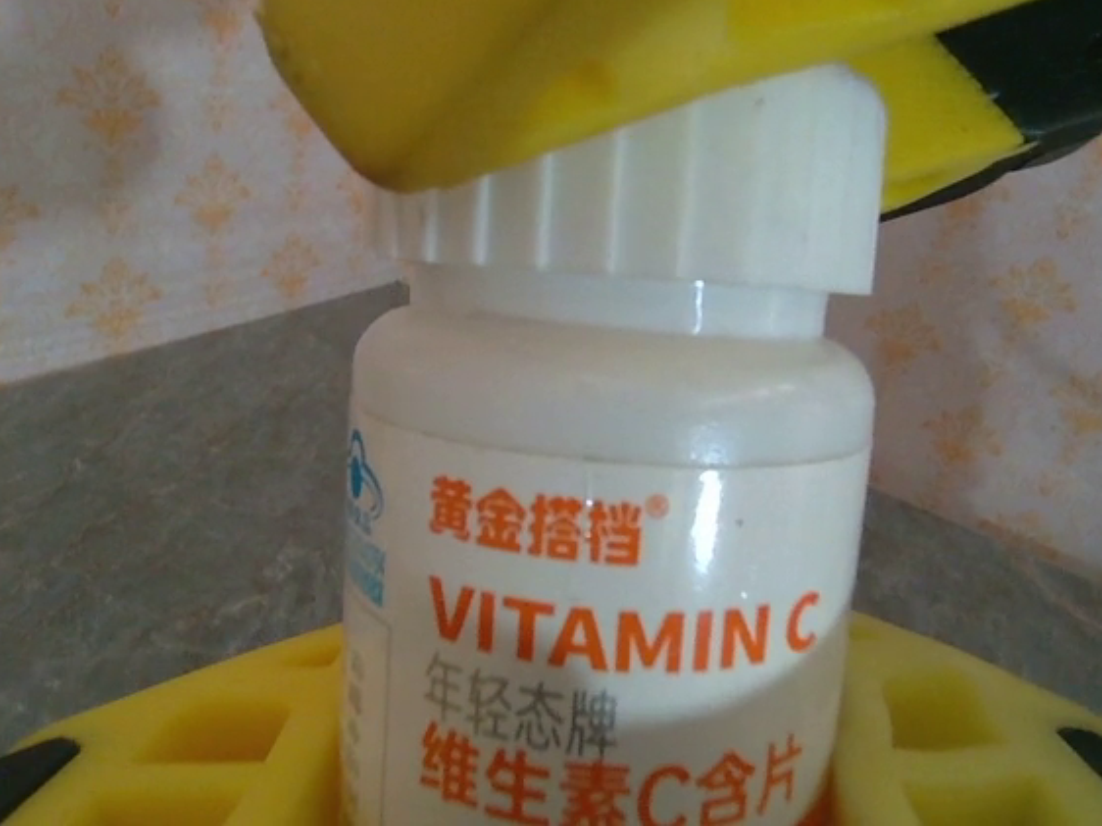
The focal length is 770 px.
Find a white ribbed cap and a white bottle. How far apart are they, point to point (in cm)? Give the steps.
White ribbed cap: pixel (750, 187), depth ≈ 5.3 cm
White bottle: pixel (610, 422), depth ≈ 5.1 cm
Gap across the image ≈ 1.9 cm
Depth gap = 5.3 − 5.1 = 0.2 cm
Distance = √(gap across the image² + depth gap²) = √(1.9² + 0.2²) = 1.9 cm
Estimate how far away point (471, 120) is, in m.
0.049
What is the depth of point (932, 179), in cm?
8.8
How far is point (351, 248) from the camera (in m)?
0.656
